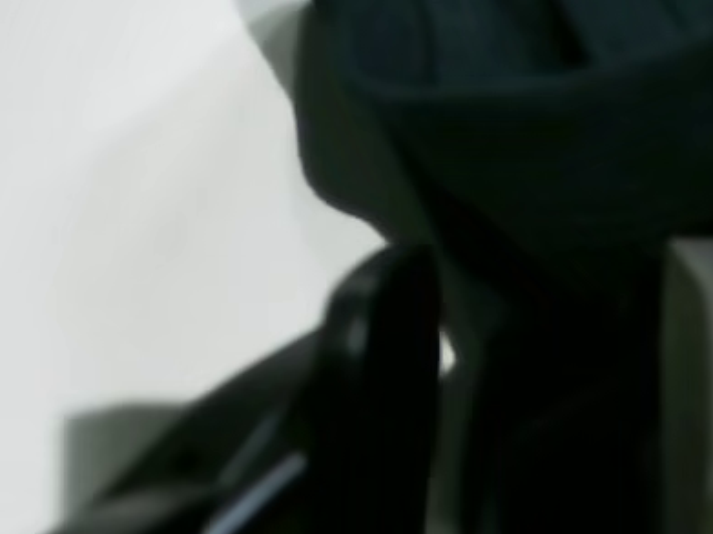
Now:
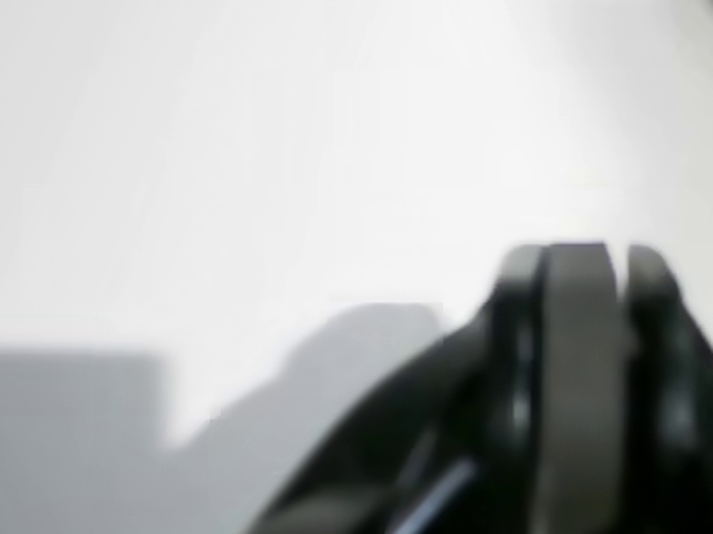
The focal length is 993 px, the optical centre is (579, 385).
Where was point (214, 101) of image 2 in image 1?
[134, 75]
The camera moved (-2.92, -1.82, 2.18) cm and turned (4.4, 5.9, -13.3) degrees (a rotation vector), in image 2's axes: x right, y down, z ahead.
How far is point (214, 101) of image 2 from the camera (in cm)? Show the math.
Same point in image 1: (134, 75)
Lens distortion: small
Without the rotation = (134, 75) rotated by (-4.4, -5.9, 13.3) degrees = (98, 36)
Shift in x = 98 - 214 = -116 px
Pixels from centre = 98 - 579 = -481 px
Depth = (focal length × move right - pixels from centre × move ahead) / shift = (993 × (-2.92) - (-481) × 2.18) / (-116) = (-2899.56 - (-1048.58)) / (-116) = -1850.98 / (-116) = 16.0 cm
